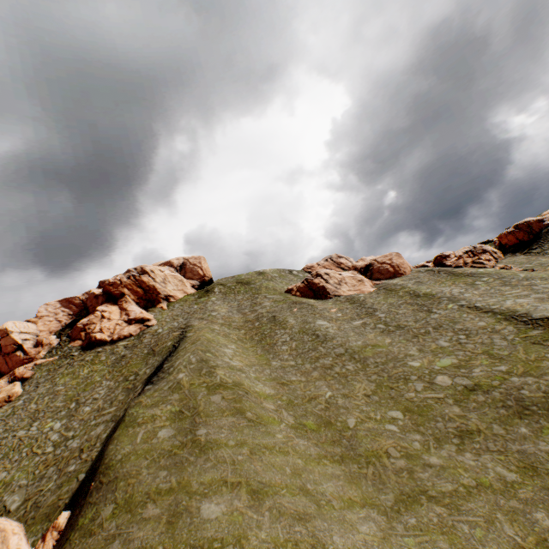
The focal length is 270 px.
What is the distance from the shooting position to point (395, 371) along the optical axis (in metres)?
26.0

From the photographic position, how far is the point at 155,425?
20.5 metres

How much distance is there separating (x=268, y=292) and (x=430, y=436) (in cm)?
4564

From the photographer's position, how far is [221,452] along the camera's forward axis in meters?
17.2

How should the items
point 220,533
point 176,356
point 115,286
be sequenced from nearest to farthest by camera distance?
point 220,533 < point 176,356 < point 115,286

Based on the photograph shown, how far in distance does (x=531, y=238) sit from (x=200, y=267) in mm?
72913

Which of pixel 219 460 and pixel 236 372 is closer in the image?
pixel 219 460

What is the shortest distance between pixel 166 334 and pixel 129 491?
3361cm

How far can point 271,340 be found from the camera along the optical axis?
37594 millimetres

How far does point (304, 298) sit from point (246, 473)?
40.5m

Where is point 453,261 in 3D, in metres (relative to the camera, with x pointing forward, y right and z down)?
(53.97, 35.16, -2.61)

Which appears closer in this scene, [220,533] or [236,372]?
[220,533]

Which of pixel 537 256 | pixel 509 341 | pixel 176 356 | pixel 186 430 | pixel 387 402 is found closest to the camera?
pixel 186 430

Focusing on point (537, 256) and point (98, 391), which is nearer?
point (98, 391)

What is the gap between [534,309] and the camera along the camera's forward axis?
27609 millimetres

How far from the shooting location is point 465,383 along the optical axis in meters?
22.2

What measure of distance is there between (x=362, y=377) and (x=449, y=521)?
13.3m

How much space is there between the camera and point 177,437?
19.2 metres

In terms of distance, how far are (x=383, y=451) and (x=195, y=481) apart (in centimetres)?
1183

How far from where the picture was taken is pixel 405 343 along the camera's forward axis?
3031 centimetres

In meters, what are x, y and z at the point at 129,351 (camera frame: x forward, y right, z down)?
(45.72, -24.07, 12.79)

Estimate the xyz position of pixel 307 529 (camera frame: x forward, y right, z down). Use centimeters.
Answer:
(1259, 151, 1170)

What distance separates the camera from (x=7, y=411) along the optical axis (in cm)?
3550
